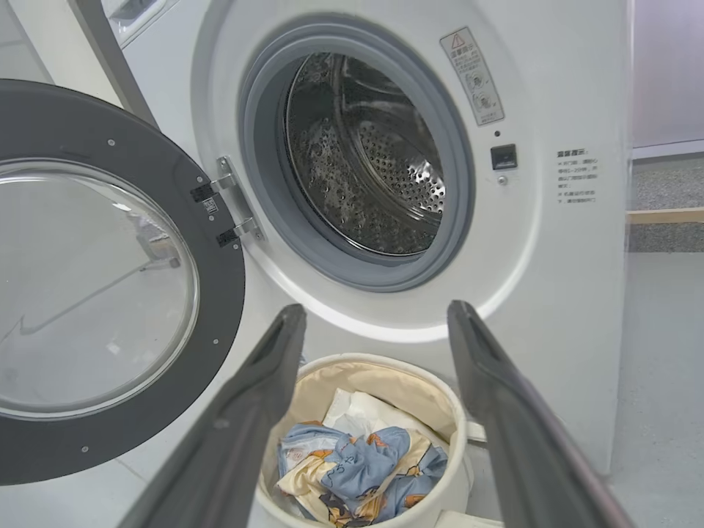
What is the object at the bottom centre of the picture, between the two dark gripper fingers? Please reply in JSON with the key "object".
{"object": "fabric-lined laundry basket"}
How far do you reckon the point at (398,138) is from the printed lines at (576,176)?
47.0 cm
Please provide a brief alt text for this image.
Gripper above a laundry basket before an open washing machine
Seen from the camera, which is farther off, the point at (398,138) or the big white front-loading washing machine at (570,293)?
the point at (398,138)
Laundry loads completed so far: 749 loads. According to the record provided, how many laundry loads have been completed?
749 loads
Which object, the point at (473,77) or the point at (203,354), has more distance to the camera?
the point at (203,354)
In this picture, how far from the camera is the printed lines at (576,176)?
27.9 cm
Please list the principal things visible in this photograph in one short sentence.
The photograph shows a washing machine with its round door open, a basket holding crumpled cloth, and two dark gripper fingers.
